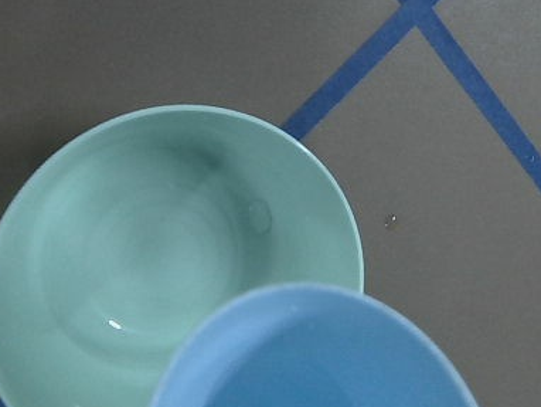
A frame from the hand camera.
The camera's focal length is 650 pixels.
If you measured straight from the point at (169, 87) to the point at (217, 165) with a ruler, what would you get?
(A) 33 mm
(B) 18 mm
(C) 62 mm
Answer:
A
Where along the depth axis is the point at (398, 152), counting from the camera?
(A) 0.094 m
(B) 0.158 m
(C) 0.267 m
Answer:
C
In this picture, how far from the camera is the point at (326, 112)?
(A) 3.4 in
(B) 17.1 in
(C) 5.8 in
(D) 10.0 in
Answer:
D
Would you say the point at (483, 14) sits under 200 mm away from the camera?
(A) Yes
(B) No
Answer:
B
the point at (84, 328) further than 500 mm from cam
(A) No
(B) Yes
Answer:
A
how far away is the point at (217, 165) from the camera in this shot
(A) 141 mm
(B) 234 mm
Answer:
B
